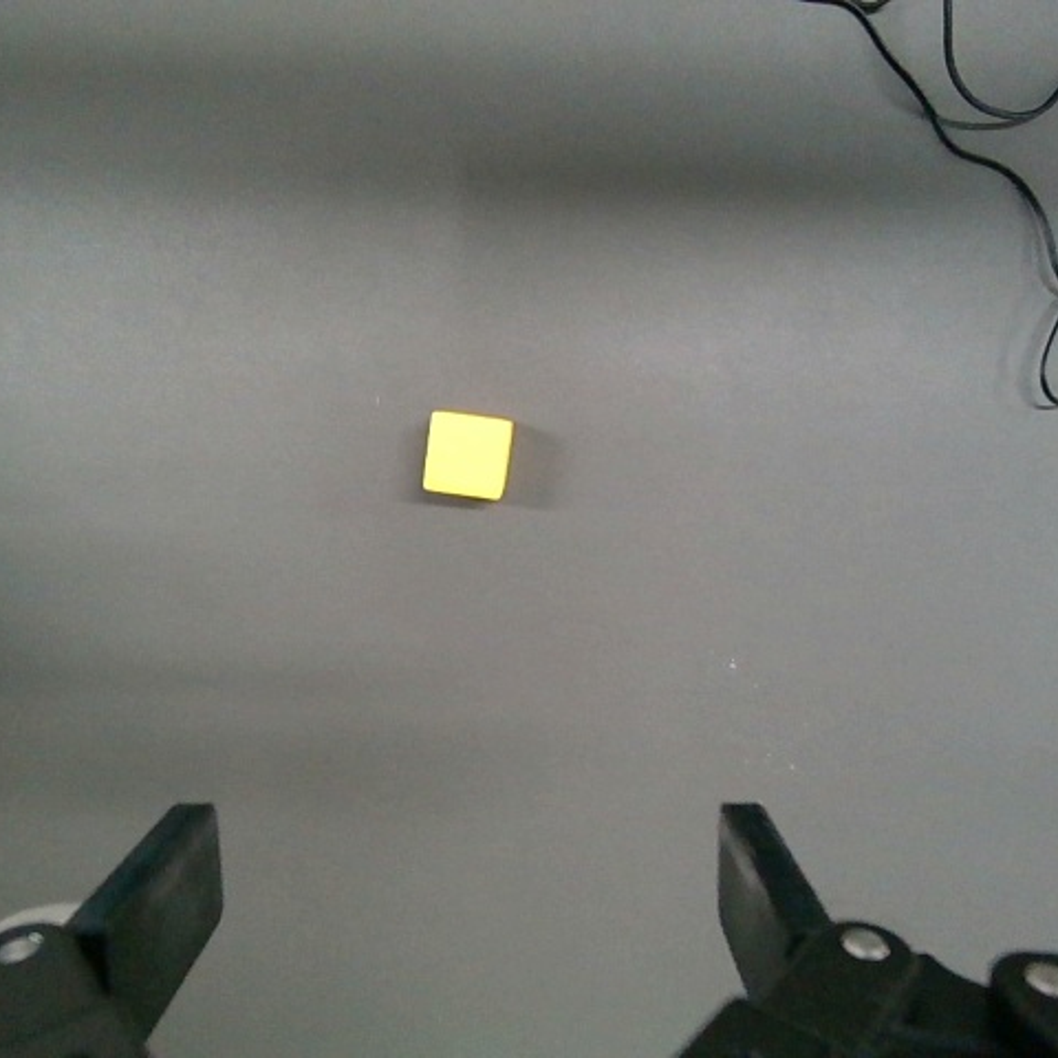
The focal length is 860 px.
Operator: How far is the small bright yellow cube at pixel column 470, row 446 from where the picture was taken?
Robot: Its depth is about 539 millimeters.
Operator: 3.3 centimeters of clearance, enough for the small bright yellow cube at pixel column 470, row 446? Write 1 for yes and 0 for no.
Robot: 0
